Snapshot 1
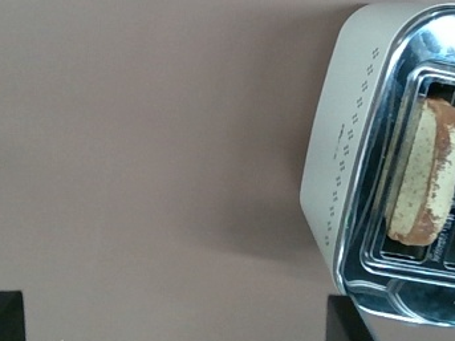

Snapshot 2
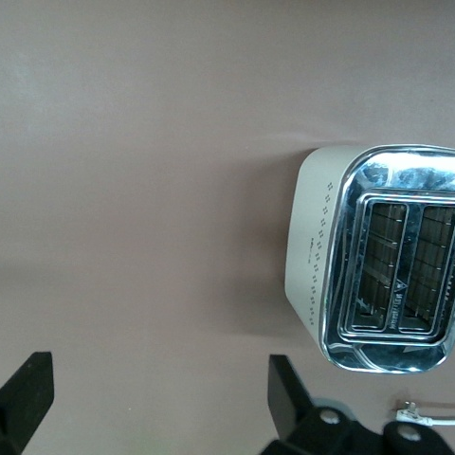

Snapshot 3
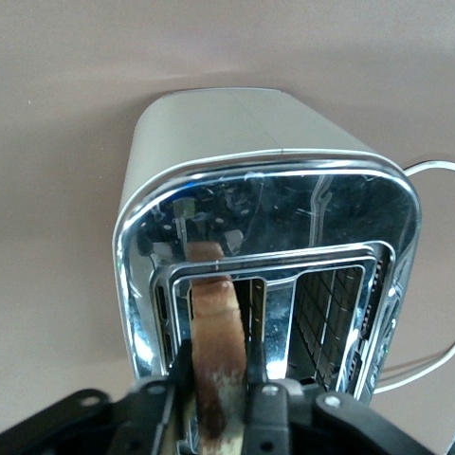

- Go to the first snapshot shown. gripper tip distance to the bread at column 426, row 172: 23 cm
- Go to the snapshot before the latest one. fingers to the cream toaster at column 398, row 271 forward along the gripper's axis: 22 cm
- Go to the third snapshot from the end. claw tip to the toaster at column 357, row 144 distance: 26 cm
